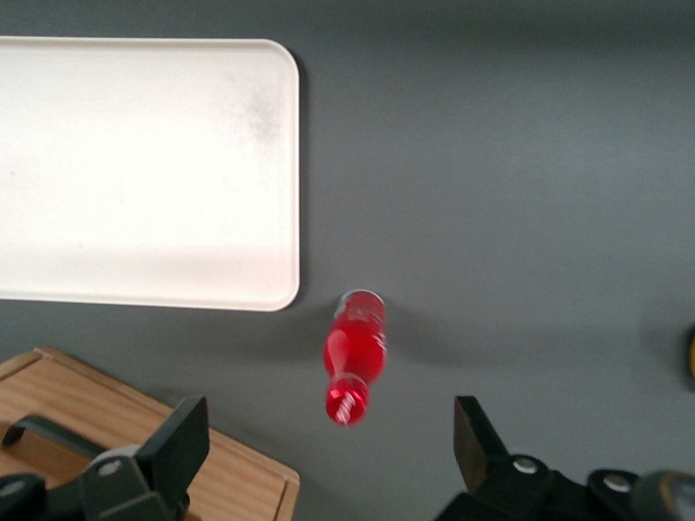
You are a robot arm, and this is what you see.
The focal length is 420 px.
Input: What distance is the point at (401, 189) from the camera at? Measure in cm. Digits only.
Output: 42
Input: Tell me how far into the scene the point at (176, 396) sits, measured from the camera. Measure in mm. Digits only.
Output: 473
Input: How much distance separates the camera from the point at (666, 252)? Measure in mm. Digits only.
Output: 420
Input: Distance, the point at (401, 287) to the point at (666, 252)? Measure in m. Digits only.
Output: 0.27
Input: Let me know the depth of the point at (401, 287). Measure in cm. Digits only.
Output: 44
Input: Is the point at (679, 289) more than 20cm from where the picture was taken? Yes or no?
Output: Yes.
